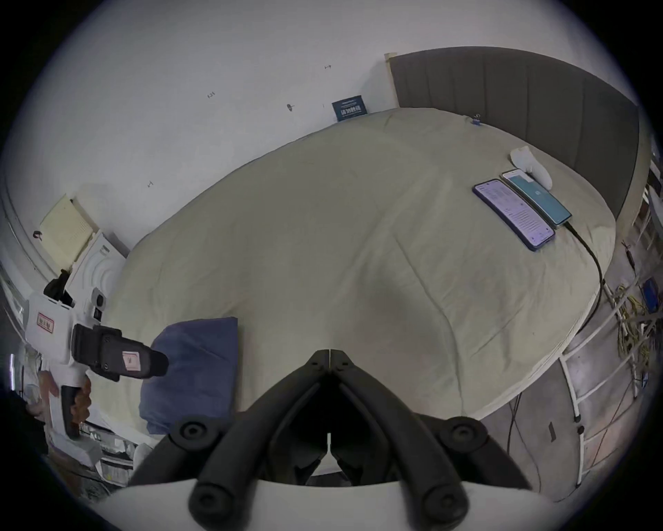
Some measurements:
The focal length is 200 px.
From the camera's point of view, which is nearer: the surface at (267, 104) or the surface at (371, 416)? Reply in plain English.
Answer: The surface at (371, 416) sits closer.
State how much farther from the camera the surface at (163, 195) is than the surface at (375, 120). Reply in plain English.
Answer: Roughly 20.7 cm farther from the camera.
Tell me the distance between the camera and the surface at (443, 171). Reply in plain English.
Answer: 32.7 cm.
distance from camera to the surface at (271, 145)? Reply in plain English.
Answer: Somewhere near 91.6 cm.
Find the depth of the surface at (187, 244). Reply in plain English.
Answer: Somewhere near 50.6 cm.
